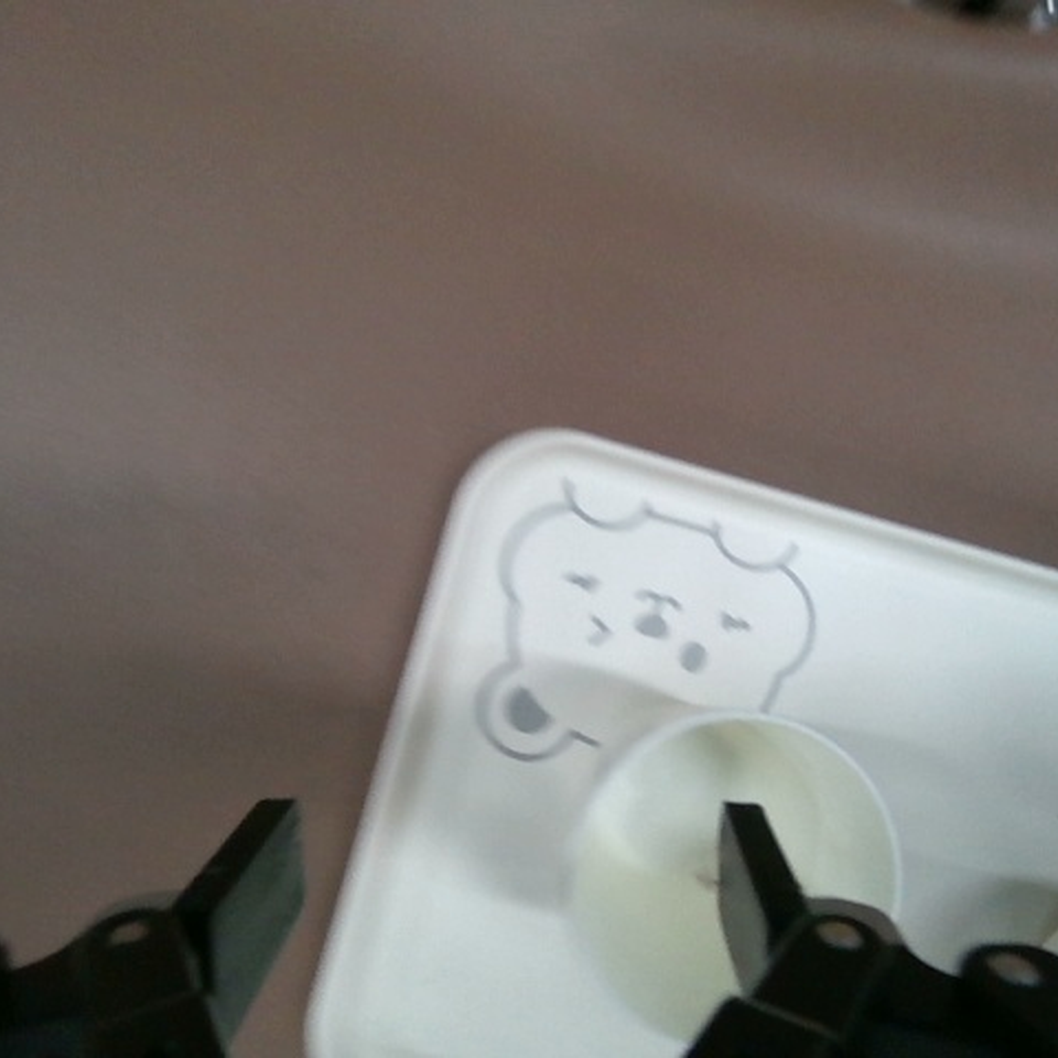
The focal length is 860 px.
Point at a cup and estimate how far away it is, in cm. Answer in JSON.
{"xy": [646, 836], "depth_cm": 26.7}
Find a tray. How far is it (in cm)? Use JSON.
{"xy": [1052, 728], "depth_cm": 27.7}
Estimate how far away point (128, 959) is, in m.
0.11
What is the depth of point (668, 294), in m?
0.28
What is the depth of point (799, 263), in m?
0.28
